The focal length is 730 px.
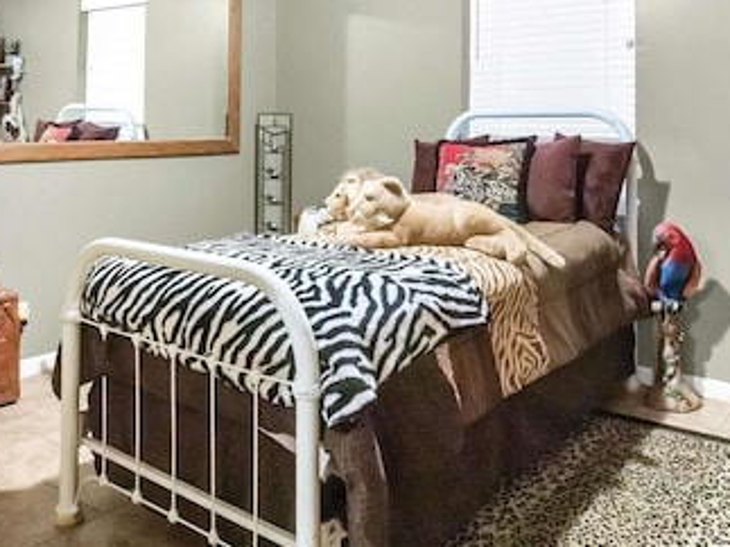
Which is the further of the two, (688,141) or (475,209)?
(688,141)

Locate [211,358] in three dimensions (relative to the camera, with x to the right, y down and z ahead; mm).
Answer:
(-359, 195, 1768)

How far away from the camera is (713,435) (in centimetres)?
281

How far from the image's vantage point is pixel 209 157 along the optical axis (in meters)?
4.24

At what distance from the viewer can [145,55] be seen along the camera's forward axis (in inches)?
150

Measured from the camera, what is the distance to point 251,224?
4529 mm

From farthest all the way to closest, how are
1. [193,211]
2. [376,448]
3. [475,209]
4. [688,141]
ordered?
1. [193,211]
2. [688,141]
3. [475,209]
4. [376,448]

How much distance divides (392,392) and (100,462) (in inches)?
40.3

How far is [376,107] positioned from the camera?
4113 millimetres

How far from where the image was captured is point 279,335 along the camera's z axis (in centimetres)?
163

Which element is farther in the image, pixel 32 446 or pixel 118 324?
pixel 32 446

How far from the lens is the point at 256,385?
167 cm

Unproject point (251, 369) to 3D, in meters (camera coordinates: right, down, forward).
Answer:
(-0.25, 0.21, 1.67)

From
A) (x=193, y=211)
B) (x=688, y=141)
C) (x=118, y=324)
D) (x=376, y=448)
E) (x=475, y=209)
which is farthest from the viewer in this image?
(x=193, y=211)

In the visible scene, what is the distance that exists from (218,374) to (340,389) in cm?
37

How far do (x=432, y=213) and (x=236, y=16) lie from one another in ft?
8.07

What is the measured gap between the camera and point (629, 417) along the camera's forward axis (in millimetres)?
3012

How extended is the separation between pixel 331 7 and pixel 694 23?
2.08 meters

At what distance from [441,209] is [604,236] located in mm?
897

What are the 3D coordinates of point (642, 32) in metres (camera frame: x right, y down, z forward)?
(1.27, -1.10, 3.19)

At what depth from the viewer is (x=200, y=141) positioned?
4.17m

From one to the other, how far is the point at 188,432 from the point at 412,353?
658 mm

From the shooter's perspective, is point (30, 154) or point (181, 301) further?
point (30, 154)
